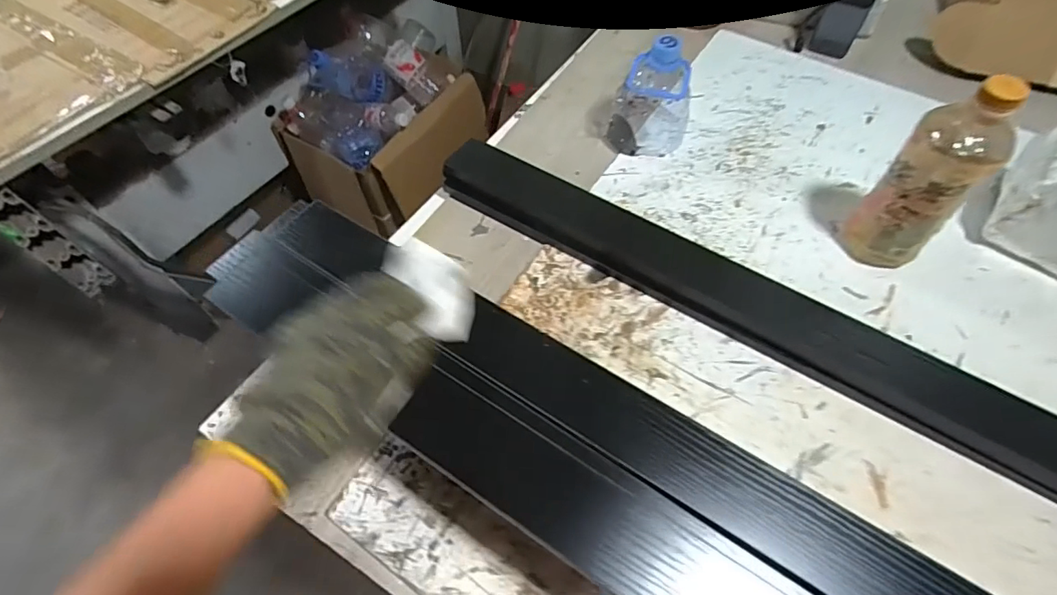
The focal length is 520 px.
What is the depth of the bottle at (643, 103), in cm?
60.8
